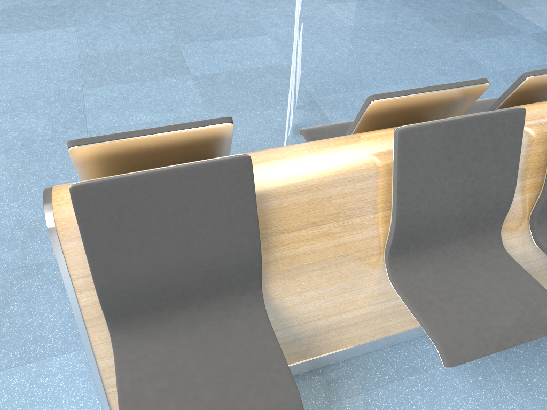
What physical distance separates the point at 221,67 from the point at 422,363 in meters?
2.50

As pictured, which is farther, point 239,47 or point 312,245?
point 239,47

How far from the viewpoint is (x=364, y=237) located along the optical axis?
1.66m

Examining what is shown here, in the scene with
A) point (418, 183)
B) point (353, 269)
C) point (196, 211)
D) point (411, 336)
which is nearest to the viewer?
point (196, 211)

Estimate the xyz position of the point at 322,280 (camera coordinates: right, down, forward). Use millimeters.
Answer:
(175, 268, 1680)

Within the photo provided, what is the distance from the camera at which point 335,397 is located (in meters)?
1.76

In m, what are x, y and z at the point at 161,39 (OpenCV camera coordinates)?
(-0.89, -1.32, 3.76)

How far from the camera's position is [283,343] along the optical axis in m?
1.74

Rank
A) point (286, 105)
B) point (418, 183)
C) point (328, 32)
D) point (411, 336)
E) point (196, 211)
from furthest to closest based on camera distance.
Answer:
point (328, 32), point (286, 105), point (411, 336), point (418, 183), point (196, 211)

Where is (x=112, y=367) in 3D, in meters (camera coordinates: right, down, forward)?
(-0.52, 0.53, 1.54)

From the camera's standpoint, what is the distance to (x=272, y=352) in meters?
1.45

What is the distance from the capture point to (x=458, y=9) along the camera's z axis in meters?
4.48

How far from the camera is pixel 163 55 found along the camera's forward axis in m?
3.58

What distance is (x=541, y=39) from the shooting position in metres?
4.09

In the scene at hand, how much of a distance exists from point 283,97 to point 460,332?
2124 millimetres

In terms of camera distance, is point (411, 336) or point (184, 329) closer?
point (184, 329)

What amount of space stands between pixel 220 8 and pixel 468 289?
3500 mm

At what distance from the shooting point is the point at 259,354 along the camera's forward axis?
1447 mm

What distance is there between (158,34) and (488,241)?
306 cm

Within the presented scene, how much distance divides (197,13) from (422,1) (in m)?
2.18

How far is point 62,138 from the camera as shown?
280 centimetres

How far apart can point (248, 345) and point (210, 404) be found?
217 millimetres
